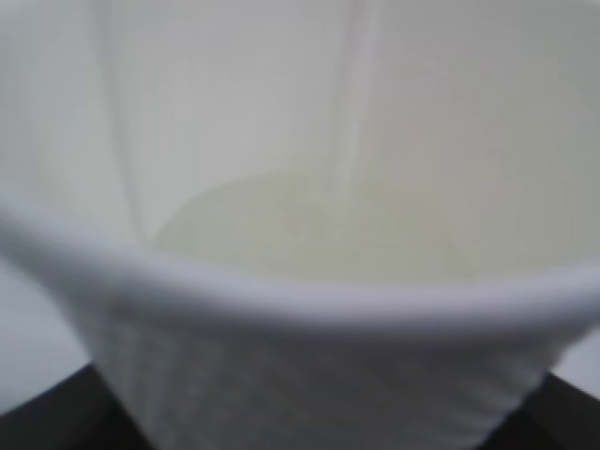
Query: Point (37, 342) — depth?
Result: 21.1 centimeters
Query: Checking: how far is point (17, 372) from my camera right now?
Result: 19.8 centimeters
Query: What's the distance from my viewpoint to point (37, 382)?
Result: 19.6 centimeters
